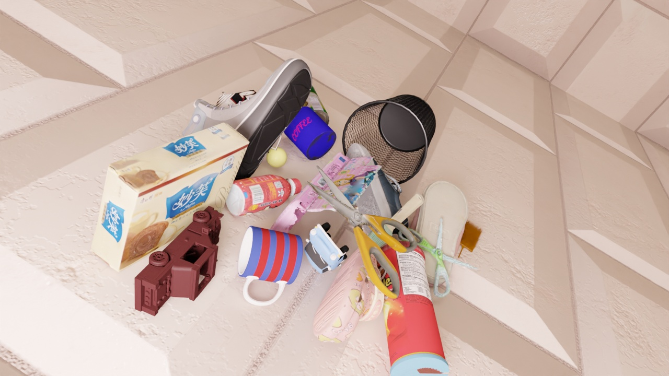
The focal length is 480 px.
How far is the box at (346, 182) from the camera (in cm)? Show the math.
Edge pixels: (358, 158), (285, 232)
Actual size across the view ≈ 18.2 cm
Size in pixels = √((358 - 285)² + (232 - 158)²) = 104 px
Depth = focal length × actual size / size in pixels = 480 × 18.2 / 104 = 84.0 cm
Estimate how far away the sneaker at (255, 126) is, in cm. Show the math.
Edge pixels: (310, 74), (235, 178)
Actual size across the view ≈ 21.8 cm
Size in pixels = √((310 - 235)² + (178 - 74)²) = 128 px
Depth = focal length × actual size / size in pixels = 480 × 21.8 / 128 = 81.8 cm
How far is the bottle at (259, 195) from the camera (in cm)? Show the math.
Edge pixels: (226, 200), (301, 185)
Actual size across the view ≈ 13.3 cm
Size in pixels = √((301 - 226)² + (200 - 185)²) = 76 px
Depth = focal length × actual size / size in pixels = 480 × 13.3 / 76 = 84.0 cm
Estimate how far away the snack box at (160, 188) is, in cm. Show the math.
Edge pixels: (95, 229), (249, 143)
Actual size across the view ≈ 24.5 cm
Size in pixels = √((249 - 95)² + (229 - 143)²) = 176 px
Depth = focal length × actual size / size in pixels = 480 × 24.5 / 176 = 66.8 cm
